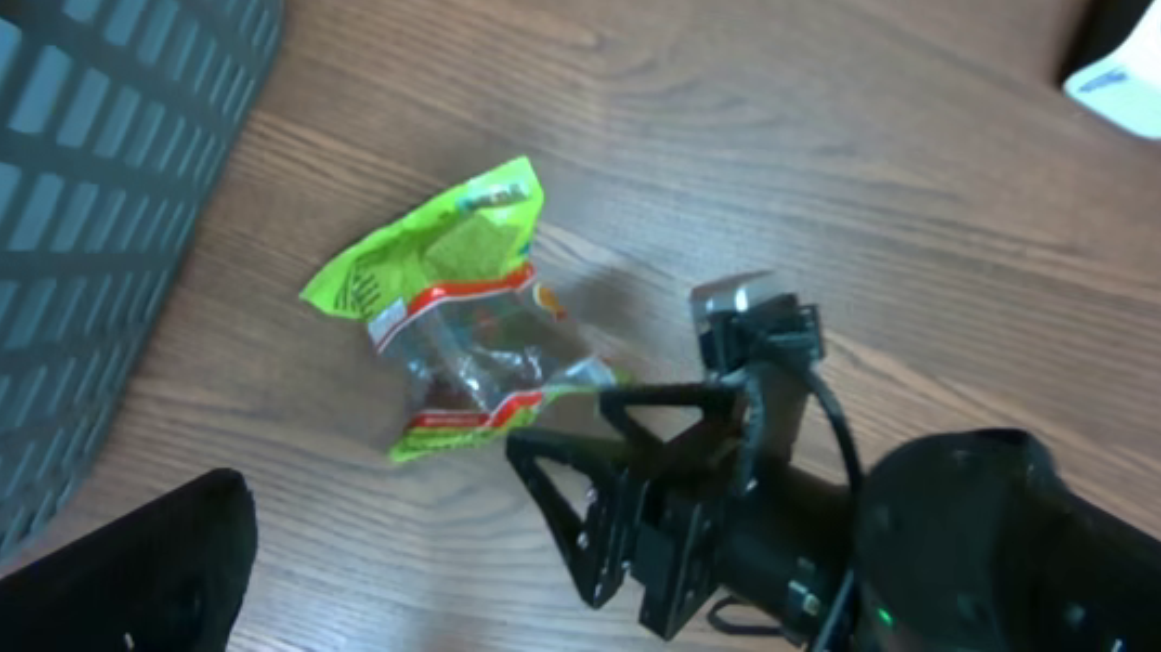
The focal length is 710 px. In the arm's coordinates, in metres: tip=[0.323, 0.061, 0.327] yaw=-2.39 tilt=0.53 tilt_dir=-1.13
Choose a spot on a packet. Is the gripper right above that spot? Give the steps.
Packet: pixel (440, 287)
Going straight down, the gripper lands at: (517, 350)
Gap right in the image ~ -0.040 m
Gap up in the image ~ 0.033 m
Image right, in the arm's axes = (cos(yaw), sin(yaw)) = (cos(-2.39), sin(-2.39)) = (-0.731, -0.683)
Image up, in the arm's axes = (-sin(yaw), cos(yaw)) = (0.683, -0.731)
Move = gap right * image right + gap up * image up = -0.040 * (-0.731, -0.683) + 0.033 * (0.683, -0.731) = (0.052, 0.003) m
Target = tip + move = (0.323, 0.061) + (0.052, 0.003) = (0.375, 0.064) m
Distance to move = sqrt(0.052**2 + 0.003**2) = 0.052 m
Lined up (within 0.02 m)? 0.052 >= 0.02, so no
